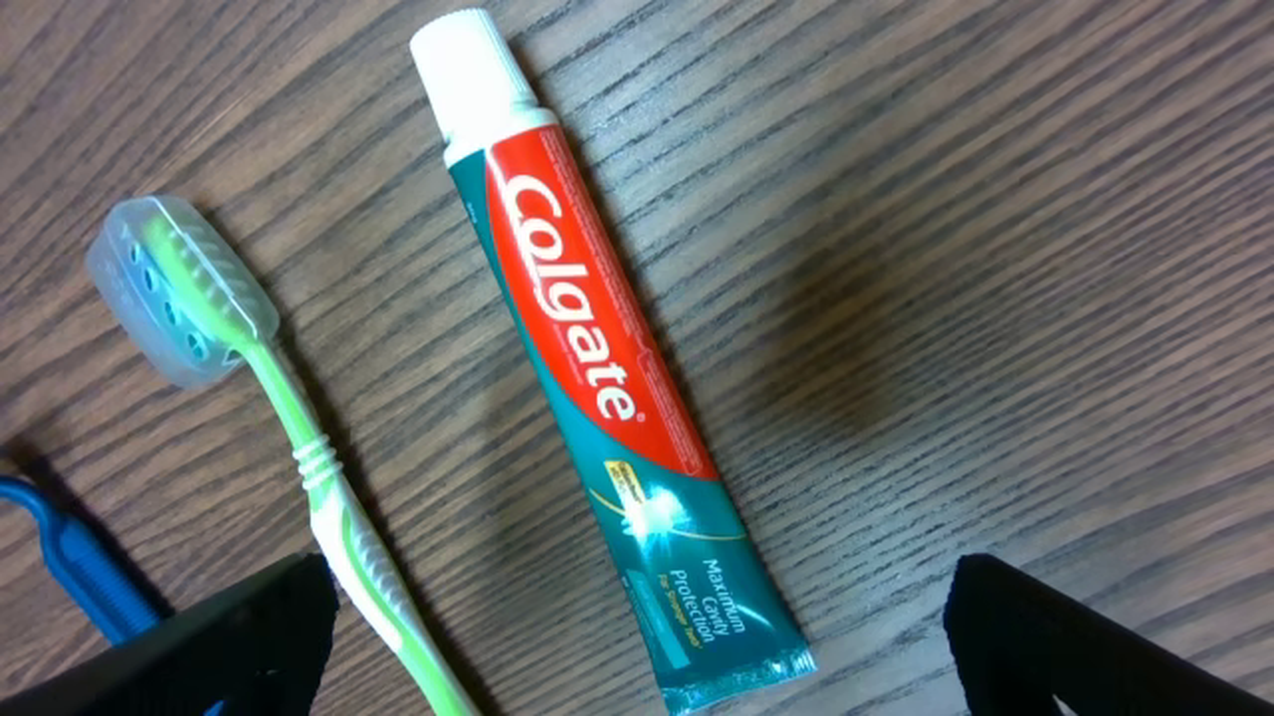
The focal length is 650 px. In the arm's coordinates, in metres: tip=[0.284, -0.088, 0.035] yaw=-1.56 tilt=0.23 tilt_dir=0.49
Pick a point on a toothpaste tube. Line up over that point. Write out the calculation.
Toothpaste tube: at (727, 647)
Spot straight below the gripper: (648, 503)
Offset right in the image ≈ 0.017 m
Offset up in the image ≈ -0.034 m
Image right, in the arm's axes = (cos(yaw), sin(yaw)) = (cos(-1.56), sin(-1.56)) = (0.011, -1.000)
Image up, in the arm's axes = (-sin(yaw), cos(yaw)) = (1.000, 0.011)
Move = offset right · image right + offset up · image up = 0.017 · (0.011, -1.000) + (-0.034) · (1.000, 0.011) = (-0.034, -0.017) m
New position = tip + move = (0.284, -0.088) + (-0.034, -0.017) = (0.250, -0.105) m
Length of the move = √((-0.034)² + (-0.017)²) = 0.038 m
Lined up to begin with (within 0.02 m)? 0.038 ≥ 0.02, so no
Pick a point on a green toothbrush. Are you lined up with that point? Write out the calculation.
Green toothbrush: at (162, 257)
Spot straight below the gripper: (648, 503)
Offset right in the image ≈ -0.098 m
Offset up in the image ≈ 0.045 m
Image right, in the arm's axes = (cos(yaw), sin(yaw)) = (cos(-1.56), sin(-1.56)) = (0.011, -1.000)
Image up, in the arm's axes = (-sin(yaw), cos(yaw)) = (1.000, 0.011)
Move = offset right · image right + offset up · image up = -0.098 · (0.011, -1.000) + 0.045 · (1.000, 0.011) = (0.044, 0.098) m
New position = tip + move = (0.284, -0.088) + (0.044, 0.098) = (0.328, 0.010) m
Length of the move = √(0.044² + 0.098²) = 0.107 m
Lined up (within 0.02 m)? 0.107 ≥ 0.02, so no
